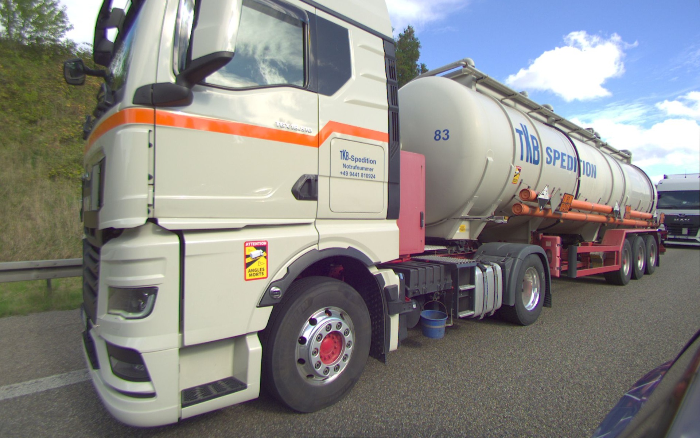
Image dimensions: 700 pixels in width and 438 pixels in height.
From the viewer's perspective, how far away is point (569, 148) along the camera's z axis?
6.46 meters

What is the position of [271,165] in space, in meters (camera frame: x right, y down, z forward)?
(-0.51, -0.32, 2.51)

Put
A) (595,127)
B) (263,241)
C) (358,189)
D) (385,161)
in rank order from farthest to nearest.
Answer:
(595,127) → (385,161) → (358,189) → (263,241)

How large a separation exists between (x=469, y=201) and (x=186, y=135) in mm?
3813

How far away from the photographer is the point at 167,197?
2084 millimetres

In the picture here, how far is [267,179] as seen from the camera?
249 cm

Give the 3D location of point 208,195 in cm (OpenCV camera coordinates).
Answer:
(-85, -11, 224)

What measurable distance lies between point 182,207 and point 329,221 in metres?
1.10

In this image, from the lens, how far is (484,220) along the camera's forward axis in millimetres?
5362

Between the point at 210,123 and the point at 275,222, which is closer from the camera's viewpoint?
the point at 210,123

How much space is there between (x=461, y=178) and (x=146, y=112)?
12.2 ft

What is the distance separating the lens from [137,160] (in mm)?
2028

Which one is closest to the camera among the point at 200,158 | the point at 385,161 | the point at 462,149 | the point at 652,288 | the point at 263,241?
the point at 200,158

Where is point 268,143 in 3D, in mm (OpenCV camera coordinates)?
(-524, -472, 2477)

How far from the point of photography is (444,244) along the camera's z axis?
5311 mm

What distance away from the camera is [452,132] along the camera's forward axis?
465cm

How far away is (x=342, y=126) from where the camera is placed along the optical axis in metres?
2.89

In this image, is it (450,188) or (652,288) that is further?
(652,288)

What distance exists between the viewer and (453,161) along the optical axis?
467 centimetres

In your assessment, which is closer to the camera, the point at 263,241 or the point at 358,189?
the point at 263,241

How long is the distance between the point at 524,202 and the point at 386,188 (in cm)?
357

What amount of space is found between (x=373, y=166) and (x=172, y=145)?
1.61 meters

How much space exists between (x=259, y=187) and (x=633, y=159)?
1282 cm
